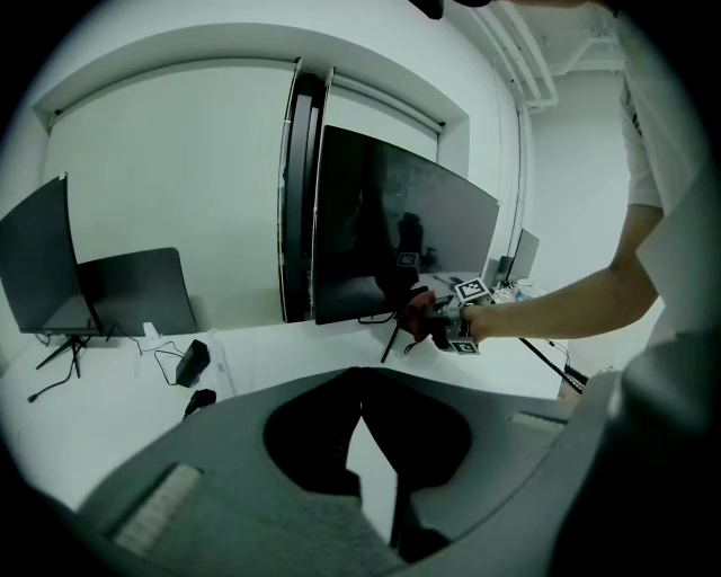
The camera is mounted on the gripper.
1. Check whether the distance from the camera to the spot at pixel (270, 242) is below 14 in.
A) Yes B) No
B
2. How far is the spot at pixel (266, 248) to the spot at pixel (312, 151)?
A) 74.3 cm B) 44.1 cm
B
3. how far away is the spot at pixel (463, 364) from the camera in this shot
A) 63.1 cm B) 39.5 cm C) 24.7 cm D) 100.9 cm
B
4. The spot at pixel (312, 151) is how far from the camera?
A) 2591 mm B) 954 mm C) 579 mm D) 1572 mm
C
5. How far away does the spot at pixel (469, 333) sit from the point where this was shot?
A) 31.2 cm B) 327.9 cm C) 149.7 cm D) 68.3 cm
A
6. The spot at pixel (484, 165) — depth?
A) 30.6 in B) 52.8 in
A
